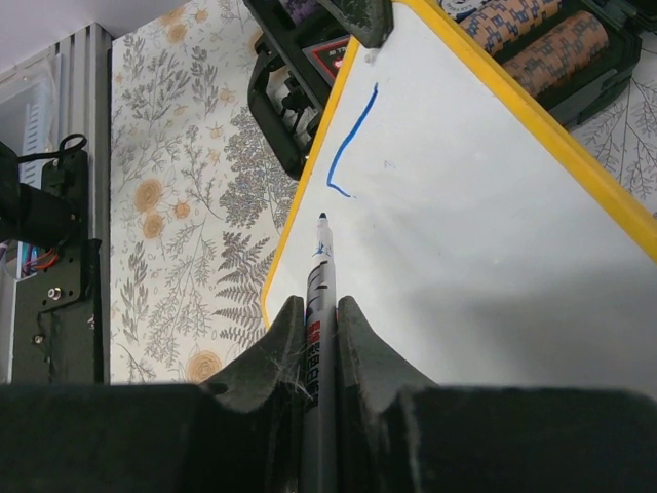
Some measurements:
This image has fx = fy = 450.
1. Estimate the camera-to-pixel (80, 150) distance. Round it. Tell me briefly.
Looks like 55 centimetres.
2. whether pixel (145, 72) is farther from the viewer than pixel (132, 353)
yes
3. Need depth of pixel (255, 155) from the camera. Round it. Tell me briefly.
Roughly 46 centimetres from the viewpoint.
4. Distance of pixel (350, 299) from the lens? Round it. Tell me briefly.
About 14 centimetres from the camera.
